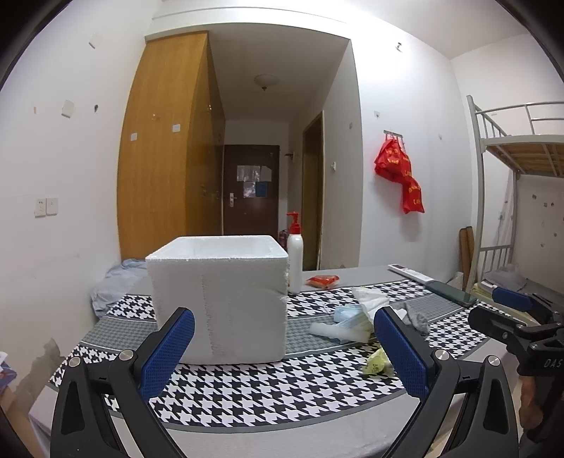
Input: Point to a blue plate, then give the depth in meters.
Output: Not in view
